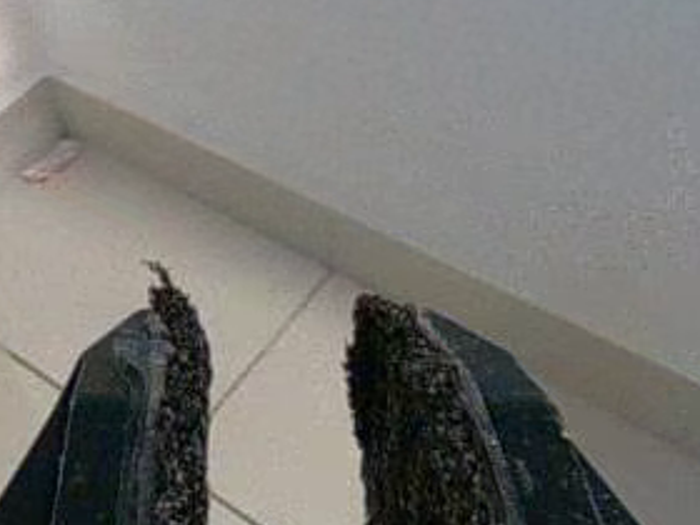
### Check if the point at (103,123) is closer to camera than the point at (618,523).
no

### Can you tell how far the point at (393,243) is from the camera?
926 millimetres

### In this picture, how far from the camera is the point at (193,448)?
87 millimetres

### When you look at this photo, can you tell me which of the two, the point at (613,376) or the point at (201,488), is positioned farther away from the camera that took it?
the point at (613,376)

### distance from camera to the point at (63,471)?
78 millimetres

